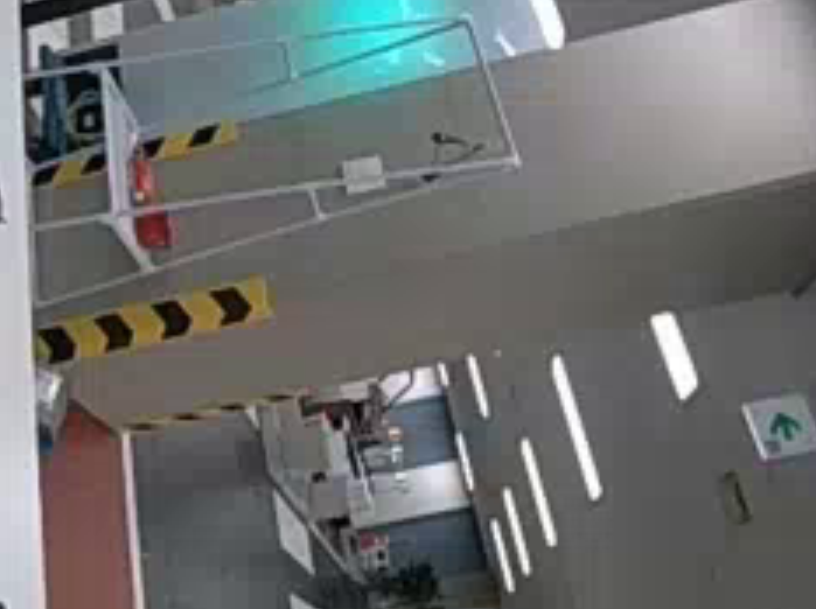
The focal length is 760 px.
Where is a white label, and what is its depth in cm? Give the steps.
Pixel: (789, 435)
Edge pixels: (749, 436), (814, 420)
Size in pixels = √((814 - 749)² + (436 - 420)²) = 67 px
True size ≈ 24.5 cm
Depth = focal length · true size / size in pixels = 760 · 24.5 / 67 = 277.9 cm
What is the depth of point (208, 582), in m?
4.313
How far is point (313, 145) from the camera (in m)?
2.492
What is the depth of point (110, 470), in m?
3.235
